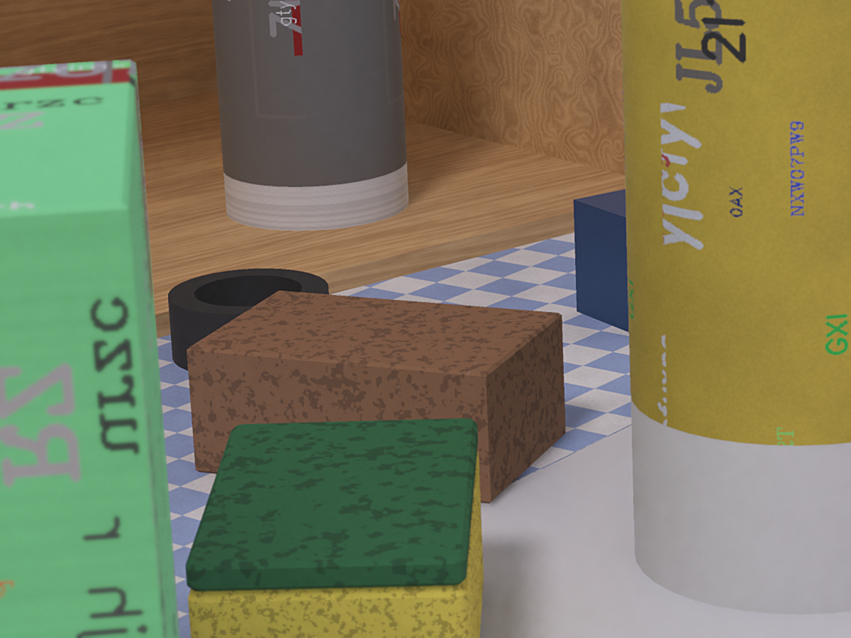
Is the sponge @ column 342, row 533 less than 100 cm out from the lens?
a) No
b) Yes
b
From this vantage point, how far off is the box @ column 384, row 373?
a) 105 cm
b) 46 cm
c) 70 cm
d) 160 cm
c
Depth-wise, how much farther is point column 733, row 622 than point column 55, row 602?
a) 57 cm
b) 125 cm
c) 26 cm
d) 273 cm
c
how far apart the box @ column 384, row 373 and the sponge @ column 342, row 533
a) 13 cm
b) 7 cm
a
What's the range from the camera to point column 322, row 348?
a) 71 cm
b) 200 cm
c) 119 cm
d) 335 cm
a
